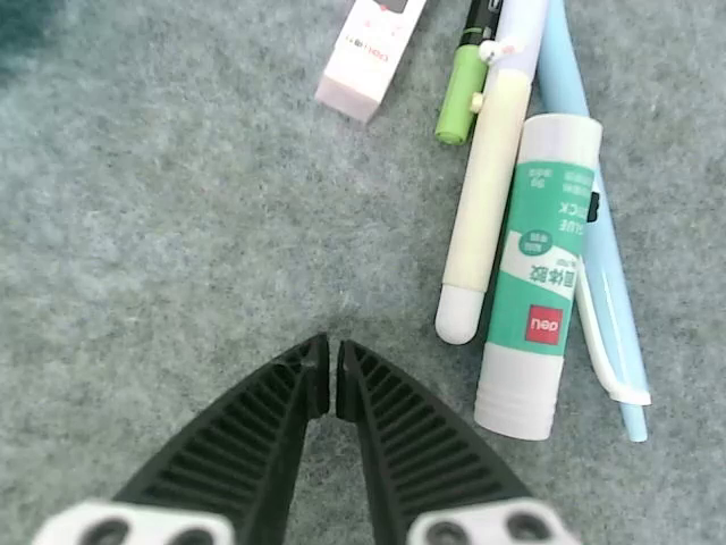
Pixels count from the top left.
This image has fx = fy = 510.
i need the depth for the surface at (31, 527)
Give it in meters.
Close to 0.121 meters.
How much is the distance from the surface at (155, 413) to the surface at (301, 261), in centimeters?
Somewhere around 5.2 centimeters.
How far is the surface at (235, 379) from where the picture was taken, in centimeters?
Maybe 13.1 centimeters.
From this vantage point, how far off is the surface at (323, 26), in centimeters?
14.1 centimeters from the camera.
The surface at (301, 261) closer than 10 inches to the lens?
Yes.
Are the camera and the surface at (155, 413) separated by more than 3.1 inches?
Yes.
